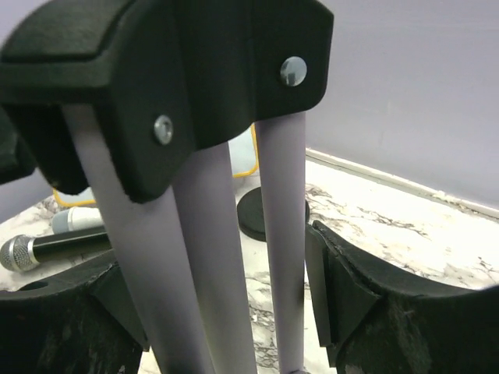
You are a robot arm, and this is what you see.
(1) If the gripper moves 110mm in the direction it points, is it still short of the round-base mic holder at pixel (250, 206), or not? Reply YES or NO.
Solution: YES
